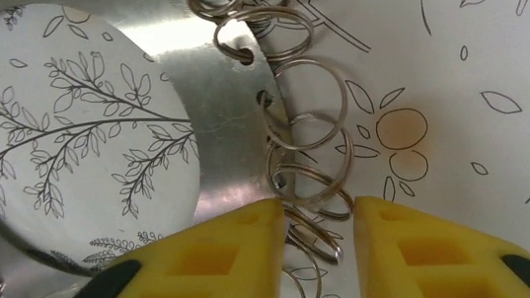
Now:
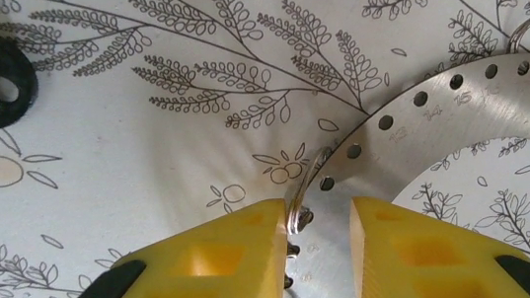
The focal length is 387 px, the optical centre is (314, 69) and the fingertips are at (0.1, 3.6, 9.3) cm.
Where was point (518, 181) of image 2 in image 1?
[56, 43]
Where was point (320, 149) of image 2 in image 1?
out of view
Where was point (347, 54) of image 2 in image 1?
out of view
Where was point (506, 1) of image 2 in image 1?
out of view
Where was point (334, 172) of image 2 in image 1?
out of view
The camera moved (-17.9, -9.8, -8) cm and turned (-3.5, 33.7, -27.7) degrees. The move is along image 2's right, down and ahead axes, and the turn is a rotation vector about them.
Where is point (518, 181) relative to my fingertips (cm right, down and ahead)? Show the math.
In image 1: (56, 43)
Lens distortion: small
Without the rotation = (56, 43) rotated by (3.5, -33.7, 27.7) degrees = (-478, -364)
Shift in x = -478 - 518 = -996 px
Pixels from centre = -478 - 314 = -792 px
Depth = (focal length * move right - pixels from centre * move ahead) / shift = (387 * (-17.9) - (-792) * (-8)) / (-996) = (-6927.3 - 6336) / (-996) = -13263.3 / (-996) = 13.3 cm
Right of the camera = (x - centre x) * depth / focal length = (518 - 314) * 13.3 / 387 = 7.0 cm
Down from the camera = (y - centre y) * depth / focal length = (181 - 69) * 13.3 / 387 = 3.8 cm
Offset = (right, down, depth) - fingertips = (7.0, 3.8, 13.3) - (0.1, 3.6, 9.3) = (6.9, 0.2, 4.0) cm
Between the fingers? no
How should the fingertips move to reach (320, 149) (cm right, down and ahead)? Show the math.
In image 1: out of view, so can't triangulate
Depth: about 10.5 cm
Right of the camera = (x - centre x) * depth / focal length = (320 - 314) * 10.5 / 387 = 0.2 cm
Down from the camera = (y - centre y) * depth / focal length = (149 - 69) * 10.5 / 387 = 2.2 cm
Offset = (right, down, depth) - fingertips = (0.2, 2.2, 10.5) - (0.1, 3.6, 9.3) = (0.1, -1.4, 1.2) cm
Between the fingers? no
